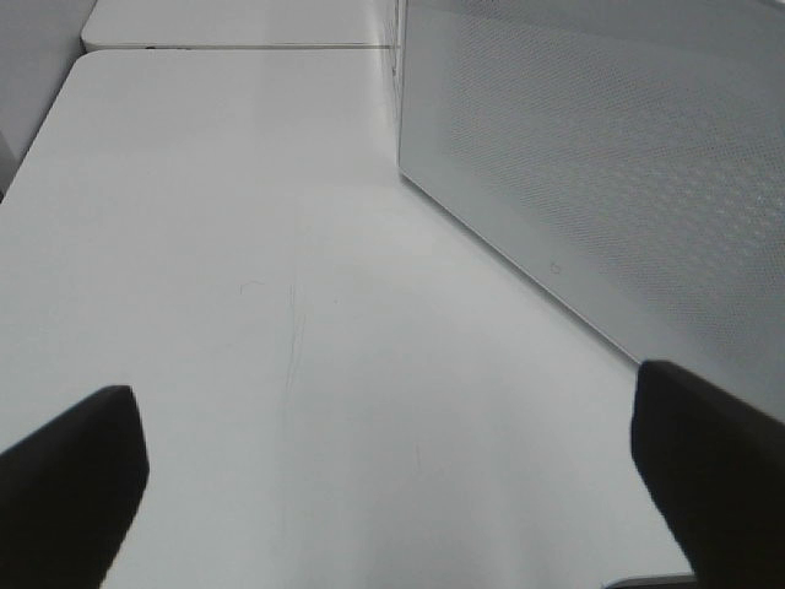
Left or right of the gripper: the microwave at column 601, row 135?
Right for the microwave at column 601, row 135.
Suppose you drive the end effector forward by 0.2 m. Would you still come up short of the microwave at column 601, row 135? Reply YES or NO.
YES
